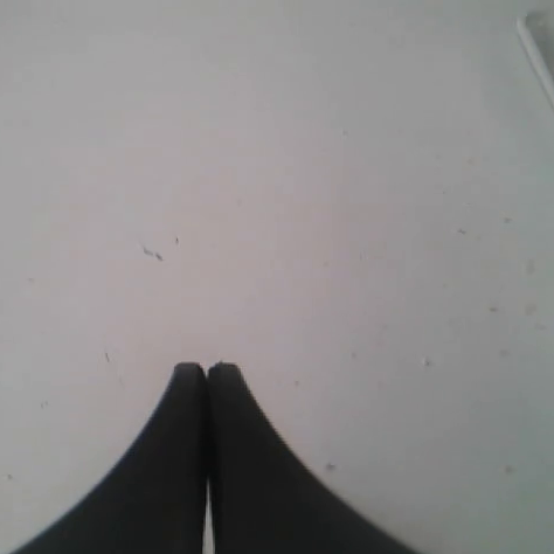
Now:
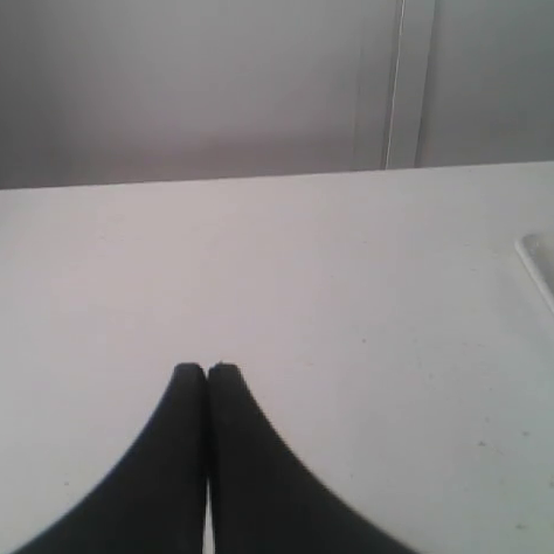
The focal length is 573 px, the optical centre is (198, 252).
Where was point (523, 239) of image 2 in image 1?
[525, 18]
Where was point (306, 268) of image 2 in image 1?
[286, 58]
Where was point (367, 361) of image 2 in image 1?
[346, 151]
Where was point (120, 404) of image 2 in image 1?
[84, 200]
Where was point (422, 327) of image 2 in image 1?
[407, 116]
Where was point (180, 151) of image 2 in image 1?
out of view
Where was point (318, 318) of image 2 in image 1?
[296, 110]
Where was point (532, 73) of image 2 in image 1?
out of view
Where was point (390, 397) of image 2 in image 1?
[368, 185]
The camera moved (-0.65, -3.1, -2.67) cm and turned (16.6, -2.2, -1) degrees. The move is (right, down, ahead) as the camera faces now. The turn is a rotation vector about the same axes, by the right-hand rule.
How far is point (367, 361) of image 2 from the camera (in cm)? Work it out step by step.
Match in image 1: (346, 151)
Lens distortion: small
Corrected for the turn = (346, 151) rotated by (-16.6, 2.2, 1) degrees = (369, 321)
Parallax in y = 321 - 361 = -40 px
Pixels from centre = 321 - 252 = 69 px
Depth = (focal length * move down - pixels from centre * move ahead) / parallax = (573 * (-3.1) - 69 * (-2.67)) / (-40) = (-1776.3 - (-184.23)) / (-40) = -1592.07 / (-40) = 39.8 cm
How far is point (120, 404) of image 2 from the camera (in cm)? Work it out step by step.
Match in image 1: (84, 200)
Lens distortion: small
Corrected for the turn = (84, 200) rotated by (-16.6, 2.2, 1) degrees = (105, 366)
Parallax in y = 366 - 404 = -38 px
Pixels from centre = 366 - 252 = 114 px
Depth = (focal length * move down - pixels from centre * move ahead) / parallax = (573 * (-3.1) - 114 * (-2.67)) / (-38) = (-1776.3 - (-304.38)) / (-38) = -1471.92 / (-38) = 38.7 cm
